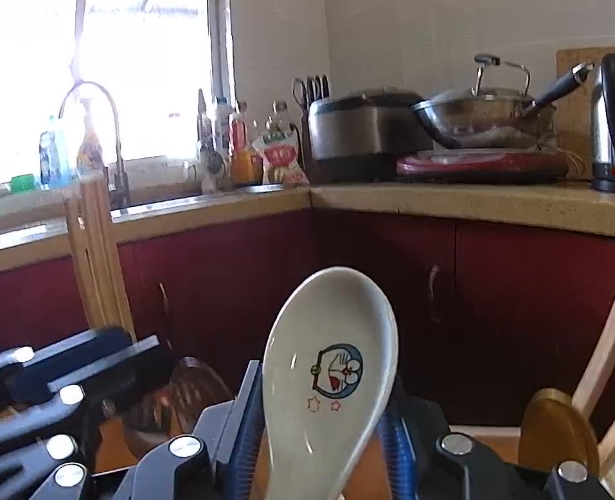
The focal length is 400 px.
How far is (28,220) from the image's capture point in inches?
36.96

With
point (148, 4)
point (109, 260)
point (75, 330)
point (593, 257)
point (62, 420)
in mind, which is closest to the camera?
point (62, 420)

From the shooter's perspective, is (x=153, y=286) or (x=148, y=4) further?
(x=148, y=4)

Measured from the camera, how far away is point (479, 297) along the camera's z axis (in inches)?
21.28

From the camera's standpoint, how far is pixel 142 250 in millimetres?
633

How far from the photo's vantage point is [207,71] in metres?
1.35

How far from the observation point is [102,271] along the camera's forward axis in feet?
0.53

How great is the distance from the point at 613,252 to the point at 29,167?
141.8cm

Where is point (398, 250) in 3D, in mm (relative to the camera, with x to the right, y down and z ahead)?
(156, 0, 667)

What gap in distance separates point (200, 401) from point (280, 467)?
0.05 m

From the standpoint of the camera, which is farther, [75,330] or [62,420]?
[75,330]

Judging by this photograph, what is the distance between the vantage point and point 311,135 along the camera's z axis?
976 millimetres

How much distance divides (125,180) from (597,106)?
1.10 m

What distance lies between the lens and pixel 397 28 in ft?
3.98

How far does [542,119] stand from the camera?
650mm

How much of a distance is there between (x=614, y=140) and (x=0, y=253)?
3.093 feet

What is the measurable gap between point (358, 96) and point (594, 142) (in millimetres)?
537

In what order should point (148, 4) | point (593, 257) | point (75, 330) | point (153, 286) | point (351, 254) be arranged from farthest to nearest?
point (148, 4) > point (351, 254) > point (153, 286) > point (75, 330) > point (593, 257)

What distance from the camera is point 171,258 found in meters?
0.67

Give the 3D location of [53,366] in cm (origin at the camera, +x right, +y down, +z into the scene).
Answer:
(-9.8, 4.3, 12.4)

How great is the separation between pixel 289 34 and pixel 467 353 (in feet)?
4.48

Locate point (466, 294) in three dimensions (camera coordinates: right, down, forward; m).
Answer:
(0.241, 0.065, 0.560)

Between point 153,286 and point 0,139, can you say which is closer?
point 153,286
